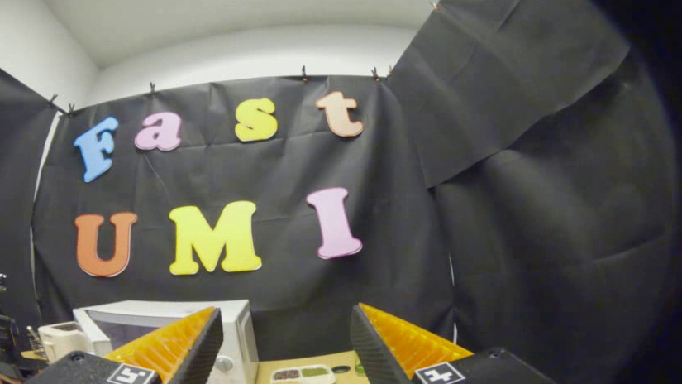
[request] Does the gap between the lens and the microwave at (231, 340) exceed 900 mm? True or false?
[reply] False
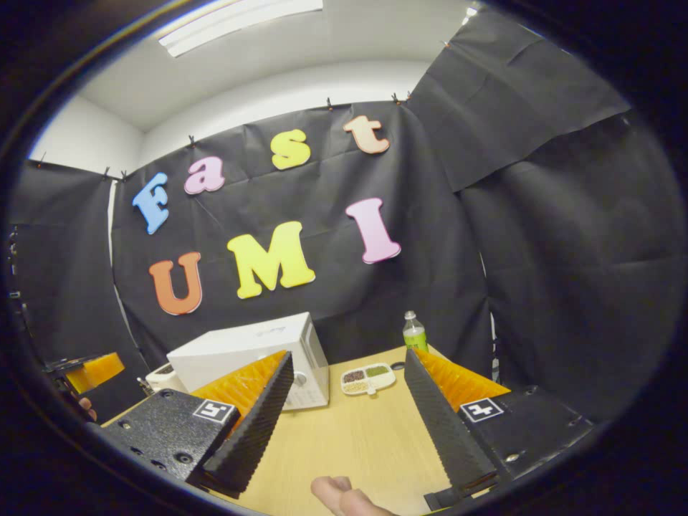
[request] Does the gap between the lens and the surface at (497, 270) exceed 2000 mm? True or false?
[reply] False
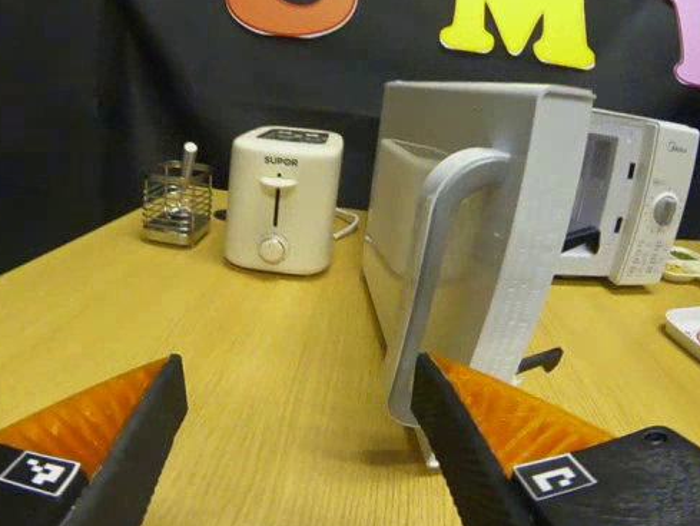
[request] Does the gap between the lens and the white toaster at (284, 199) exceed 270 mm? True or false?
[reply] True
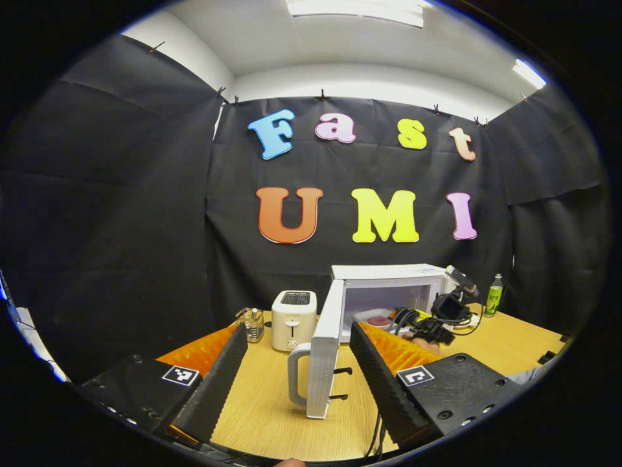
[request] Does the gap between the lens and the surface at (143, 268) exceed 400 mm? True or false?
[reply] True
